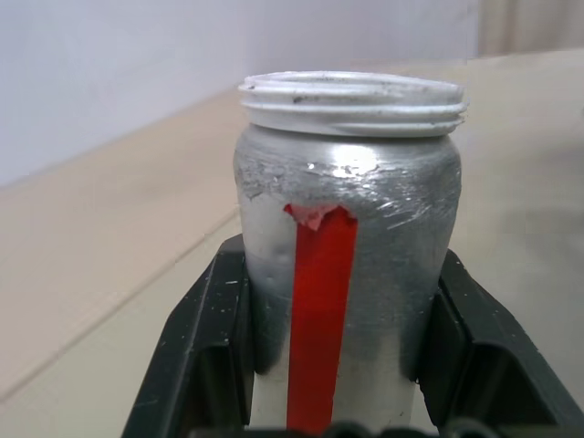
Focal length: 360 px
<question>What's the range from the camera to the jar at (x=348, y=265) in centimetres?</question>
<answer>6</answer>
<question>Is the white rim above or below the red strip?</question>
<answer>Above</answer>
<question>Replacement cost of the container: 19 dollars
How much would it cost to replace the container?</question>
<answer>19 dollars</answer>
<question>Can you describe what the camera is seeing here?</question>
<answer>A silvery container with a white threaded rim stands upright between two black gripper fingers, with a vertical strip of red tape on its side. Behind it is a pale beige surface and a plain whitish area, both out of focus.</answer>
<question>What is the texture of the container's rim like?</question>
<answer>Ridged, like screw threads</answer>
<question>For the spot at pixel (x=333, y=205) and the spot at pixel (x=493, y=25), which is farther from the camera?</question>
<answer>spot at pixel (x=493, y=25)</answer>
